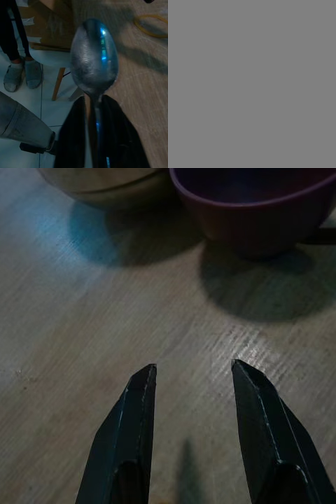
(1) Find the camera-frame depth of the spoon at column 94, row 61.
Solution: 11.0cm.
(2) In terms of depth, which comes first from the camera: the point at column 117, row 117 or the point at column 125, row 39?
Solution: The point at column 117, row 117.
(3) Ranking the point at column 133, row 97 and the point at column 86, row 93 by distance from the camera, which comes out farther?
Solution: The point at column 133, row 97.
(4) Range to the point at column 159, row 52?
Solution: 15.8cm.
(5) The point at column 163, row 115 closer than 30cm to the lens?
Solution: Yes.
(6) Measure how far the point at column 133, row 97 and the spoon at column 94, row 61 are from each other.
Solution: 5.4cm.
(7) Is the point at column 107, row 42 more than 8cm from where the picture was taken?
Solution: Yes.
